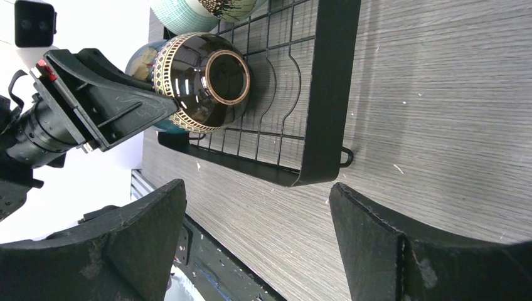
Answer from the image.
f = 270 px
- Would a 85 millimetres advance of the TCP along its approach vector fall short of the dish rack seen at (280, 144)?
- Yep.
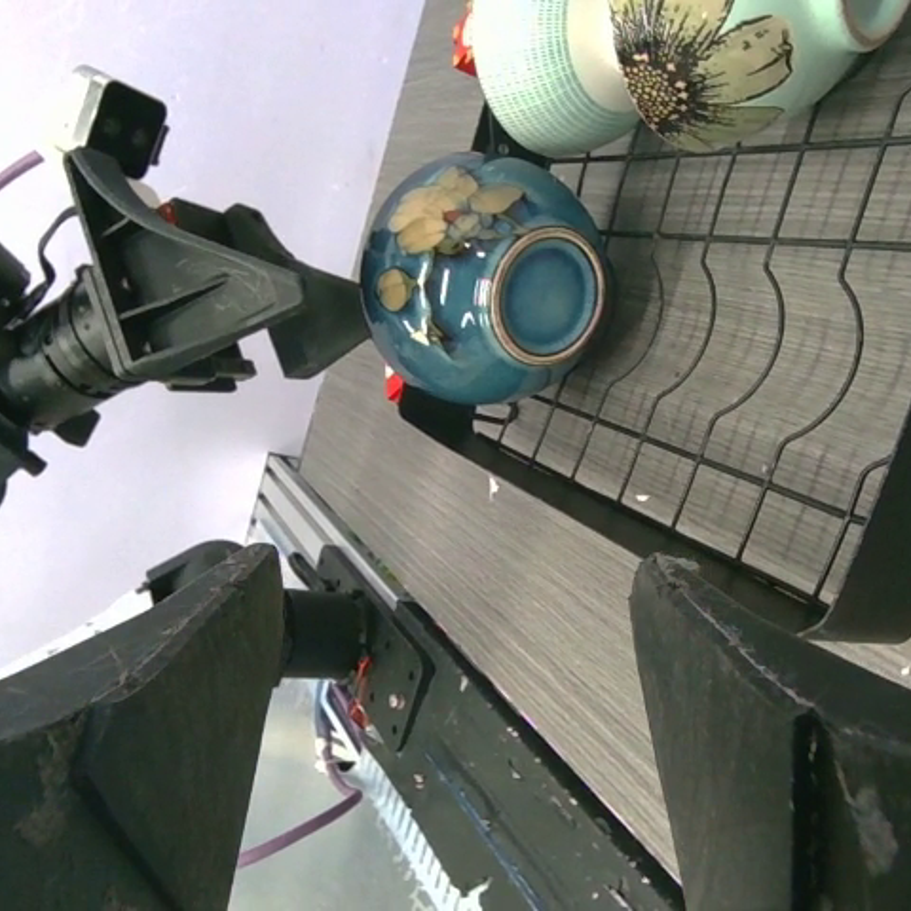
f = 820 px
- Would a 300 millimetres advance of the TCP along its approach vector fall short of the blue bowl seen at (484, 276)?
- Nope.
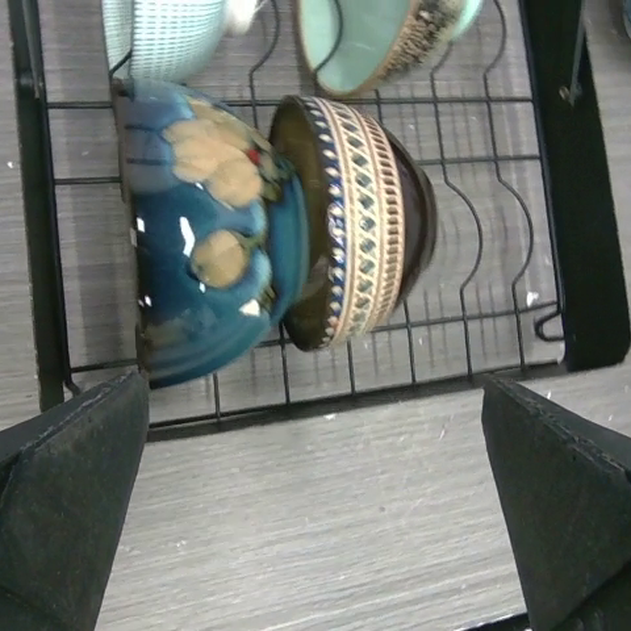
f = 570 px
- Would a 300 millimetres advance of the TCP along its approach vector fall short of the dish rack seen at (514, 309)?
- Nope.
